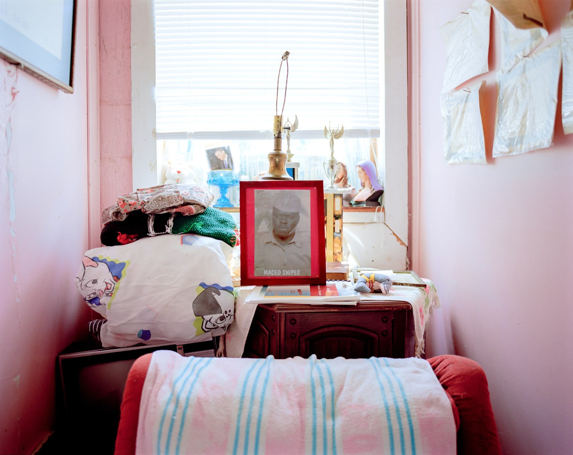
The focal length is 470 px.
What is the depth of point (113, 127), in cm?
219.6
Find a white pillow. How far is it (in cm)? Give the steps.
Location: (159, 289)
Edges: (80, 291), (231, 288)
Span in the image = √((231 − 80)² + (291 − 288)²) = 151 px
Physical span ≈ 52.6 cm
Depth = focal length × physical span / span in the image = 470 × 52.6 / 151 = 163.7 cm
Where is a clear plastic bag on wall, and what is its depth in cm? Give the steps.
Location: (527, 103)
Edges: (510, 154), (547, 46)
Span in the image = √((547 − 510)² + (154 − 46)²) = 114 px
Physical span ≈ 33.6 cm
Depth = focal length × physical span / span in the image = 470 × 33.6 / 114 = 138.5 cm
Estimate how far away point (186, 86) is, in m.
2.270
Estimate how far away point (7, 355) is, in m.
1.542
